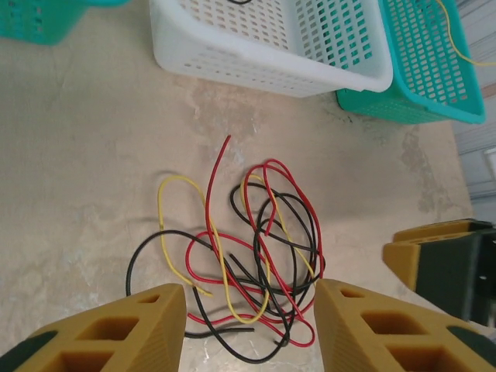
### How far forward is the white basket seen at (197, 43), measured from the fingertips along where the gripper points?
0.147 meters

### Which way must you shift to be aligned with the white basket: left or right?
Left

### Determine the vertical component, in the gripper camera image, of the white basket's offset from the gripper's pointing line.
0.069 meters up

